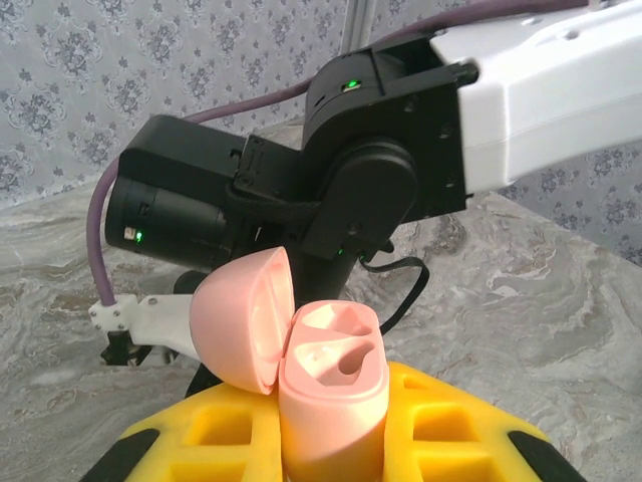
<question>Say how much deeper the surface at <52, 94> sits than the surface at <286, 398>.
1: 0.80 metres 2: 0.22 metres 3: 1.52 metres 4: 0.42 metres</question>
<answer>4</answer>
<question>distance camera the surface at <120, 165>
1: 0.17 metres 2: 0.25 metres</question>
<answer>1</answer>
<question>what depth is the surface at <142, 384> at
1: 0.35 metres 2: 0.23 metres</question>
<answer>1</answer>
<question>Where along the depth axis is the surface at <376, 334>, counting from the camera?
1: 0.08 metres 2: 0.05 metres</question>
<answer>1</answer>
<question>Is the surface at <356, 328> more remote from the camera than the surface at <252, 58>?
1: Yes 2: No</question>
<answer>2</answer>
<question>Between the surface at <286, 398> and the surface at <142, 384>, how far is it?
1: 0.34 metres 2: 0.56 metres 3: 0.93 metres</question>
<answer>1</answer>
